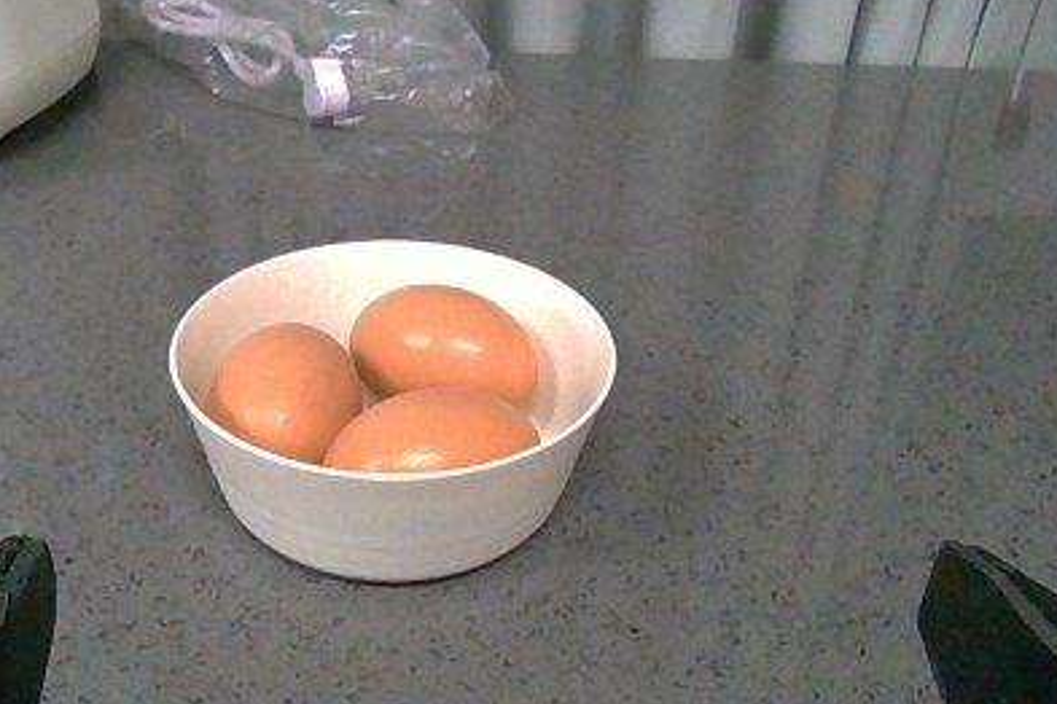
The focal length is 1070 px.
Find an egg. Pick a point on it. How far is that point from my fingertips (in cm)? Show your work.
Where the fingertips would meet: pixel (468, 573), depth: about 10.0 cm
Egg: pixel (431, 428), depth: about 25.6 cm
Forward = object depth - fingertip depth = 25.6 - 10.0 = 15.6 cm
Right of the fingertips: about 0.3 cm
Down from the fingertips: about 0.0 cm
Straight-line distance = sqrt(forward^2 + right^2 + down^2) = sqrt(15.6^2 + 0.3^2 + 0.0^2) = 15.6 cm
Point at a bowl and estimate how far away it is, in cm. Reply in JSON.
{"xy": [402, 528], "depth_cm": 24.8}
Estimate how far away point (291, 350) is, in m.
0.288
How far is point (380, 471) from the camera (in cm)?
25.0
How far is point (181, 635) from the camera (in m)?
0.256
